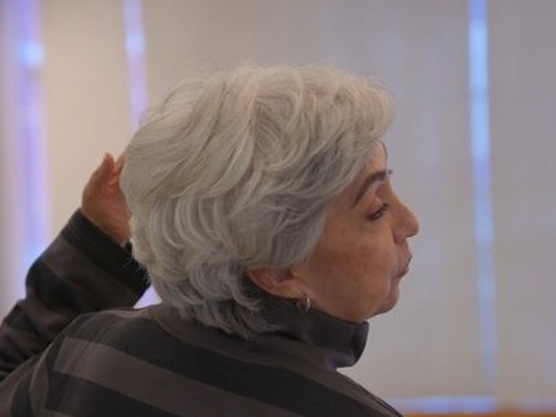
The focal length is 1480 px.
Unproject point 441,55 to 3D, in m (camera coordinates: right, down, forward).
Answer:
(0.29, -0.27, 2.69)

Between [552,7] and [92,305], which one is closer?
[92,305]

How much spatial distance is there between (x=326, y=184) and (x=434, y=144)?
1584 millimetres

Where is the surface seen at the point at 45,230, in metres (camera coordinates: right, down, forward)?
(-0.31, 0.03, 1.96)

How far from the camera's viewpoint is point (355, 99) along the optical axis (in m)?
1.11

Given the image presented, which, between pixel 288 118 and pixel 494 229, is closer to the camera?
pixel 288 118

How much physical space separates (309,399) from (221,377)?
73 mm

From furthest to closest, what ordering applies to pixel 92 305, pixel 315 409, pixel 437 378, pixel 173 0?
pixel 437 378, pixel 173 0, pixel 92 305, pixel 315 409

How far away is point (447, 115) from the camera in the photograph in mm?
2682

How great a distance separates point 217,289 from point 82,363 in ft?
0.47

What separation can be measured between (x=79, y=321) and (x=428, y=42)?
1.55 meters

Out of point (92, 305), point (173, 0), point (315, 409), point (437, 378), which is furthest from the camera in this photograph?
point (437, 378)

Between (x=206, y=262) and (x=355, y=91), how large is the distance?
171mm

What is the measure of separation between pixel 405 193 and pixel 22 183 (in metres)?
0.84

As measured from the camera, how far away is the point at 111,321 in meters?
1.20

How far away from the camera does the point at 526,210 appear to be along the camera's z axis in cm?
280

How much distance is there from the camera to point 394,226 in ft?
3.75

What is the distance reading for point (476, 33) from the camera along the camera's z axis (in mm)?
2709

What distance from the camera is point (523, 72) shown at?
8.91ft

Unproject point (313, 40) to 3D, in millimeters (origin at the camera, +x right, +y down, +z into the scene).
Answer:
(59, -275, 2450)

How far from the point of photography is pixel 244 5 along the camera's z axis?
2.30 meters

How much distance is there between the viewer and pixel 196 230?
1.10 meters
